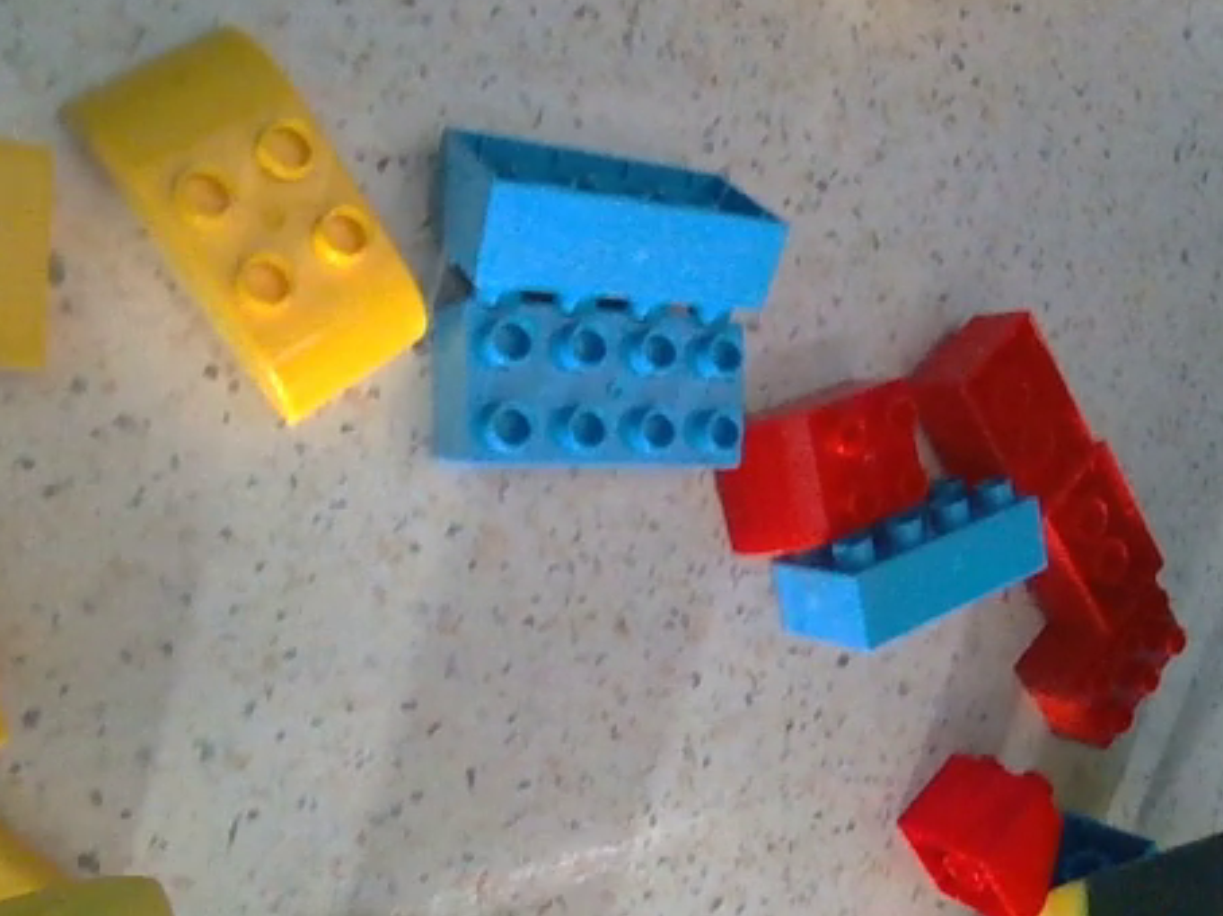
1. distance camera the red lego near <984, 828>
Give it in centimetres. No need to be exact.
I'd estimate 28 cm.
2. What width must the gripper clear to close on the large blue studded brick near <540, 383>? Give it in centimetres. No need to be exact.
3 cm wide.
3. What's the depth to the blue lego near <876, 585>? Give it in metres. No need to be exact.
Estimated at 0.24 m.
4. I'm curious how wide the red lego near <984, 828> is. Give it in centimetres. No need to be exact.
The red lego near <984, 828>: about 4 cm.
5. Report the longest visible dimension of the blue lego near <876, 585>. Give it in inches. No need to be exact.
I'd say 3 in.
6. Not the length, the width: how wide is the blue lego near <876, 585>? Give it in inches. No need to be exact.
roughly 1 in
